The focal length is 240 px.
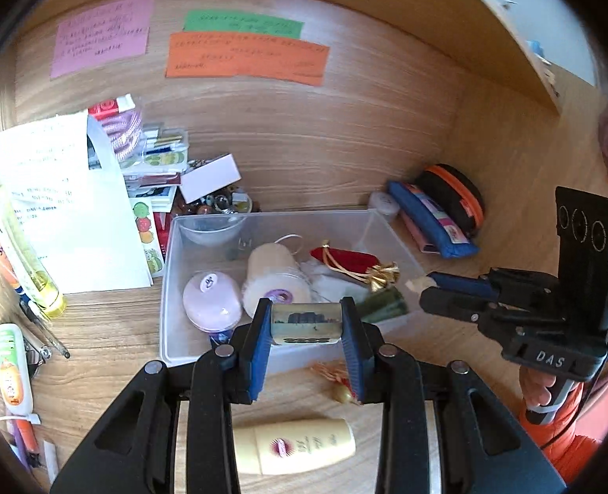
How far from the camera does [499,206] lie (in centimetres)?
34.2

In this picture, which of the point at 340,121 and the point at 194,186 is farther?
the point at 340,121

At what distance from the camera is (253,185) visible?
1.186 ft

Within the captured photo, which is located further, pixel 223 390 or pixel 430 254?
pixel 430 254

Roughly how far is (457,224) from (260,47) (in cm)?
42.5

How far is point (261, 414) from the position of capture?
17.7 cm

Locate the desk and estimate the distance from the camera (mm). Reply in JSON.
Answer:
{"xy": [111, 336], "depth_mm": 187}

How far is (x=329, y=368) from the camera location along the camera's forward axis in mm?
215

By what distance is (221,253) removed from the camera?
0.293 meters

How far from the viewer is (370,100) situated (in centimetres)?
32.6

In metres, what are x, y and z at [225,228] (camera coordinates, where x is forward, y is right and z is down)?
(0.269, -0.090, -0.021)

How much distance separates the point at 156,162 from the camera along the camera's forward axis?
19.5 cm

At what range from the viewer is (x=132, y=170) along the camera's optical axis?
6.97 inches

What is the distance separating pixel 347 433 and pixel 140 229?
0.898ft

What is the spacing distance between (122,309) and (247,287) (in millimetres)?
162

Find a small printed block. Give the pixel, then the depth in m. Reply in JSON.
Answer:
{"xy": [306, 324], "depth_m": 0.111}

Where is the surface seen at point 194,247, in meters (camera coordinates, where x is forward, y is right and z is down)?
(0.274, -0.133, 0.001)

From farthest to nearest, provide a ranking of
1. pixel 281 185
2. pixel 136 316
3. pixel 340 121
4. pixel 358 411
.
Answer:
pixel 281 185, pixel 340 121, pixel 136 316, pixel 358 411

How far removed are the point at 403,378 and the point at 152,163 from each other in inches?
9.92
